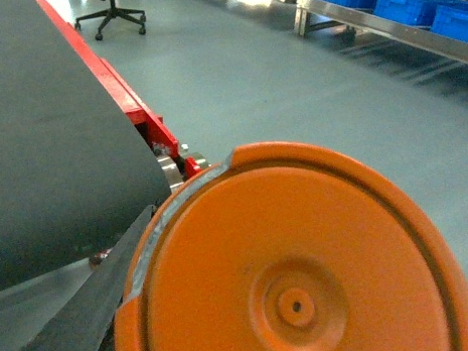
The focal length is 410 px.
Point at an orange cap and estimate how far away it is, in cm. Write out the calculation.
Pixel: (304, 261)
Edges: (137, 250), (449, 250)
Apparent size = 449 - 137 = 312 px
Physical size: about 5.3 cm
Distance = focal length * physical size / apparent size = 410 * 5.3 / 312 = 7.0 cm
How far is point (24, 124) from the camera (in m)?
0.566
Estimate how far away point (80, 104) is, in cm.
62.0
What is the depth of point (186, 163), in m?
0.510
